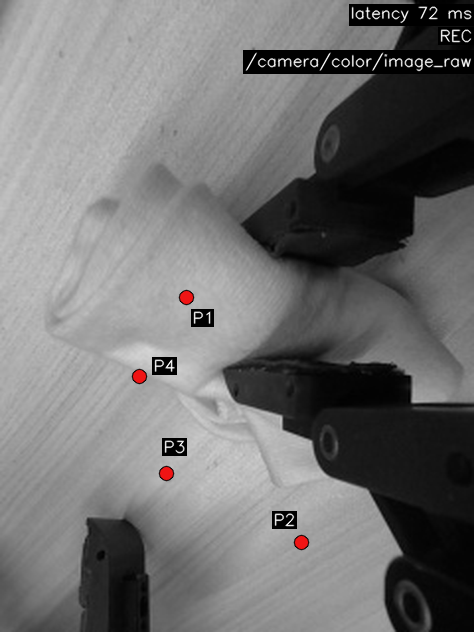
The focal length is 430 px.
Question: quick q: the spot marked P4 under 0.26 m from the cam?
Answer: yes

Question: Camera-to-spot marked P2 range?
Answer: Somewhere near 0.14 m.

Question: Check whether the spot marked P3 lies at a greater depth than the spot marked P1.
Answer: yes

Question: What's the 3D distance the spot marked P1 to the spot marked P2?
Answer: Close to 0.10 m.

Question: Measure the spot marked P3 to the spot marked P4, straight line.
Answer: Close to 0.03 m.

